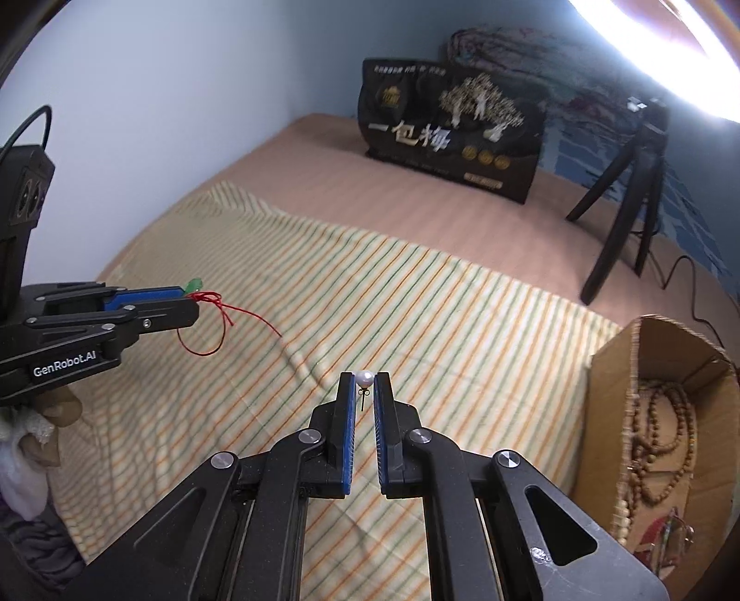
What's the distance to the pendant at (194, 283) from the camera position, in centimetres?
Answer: 15.8 cm
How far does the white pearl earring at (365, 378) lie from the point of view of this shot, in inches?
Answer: 4.6 in
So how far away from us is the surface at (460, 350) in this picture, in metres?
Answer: 0.185 m
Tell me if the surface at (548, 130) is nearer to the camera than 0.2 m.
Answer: nope
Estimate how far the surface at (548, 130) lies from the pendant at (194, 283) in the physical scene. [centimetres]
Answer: 79.4 cm
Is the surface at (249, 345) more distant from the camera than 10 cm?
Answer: yep
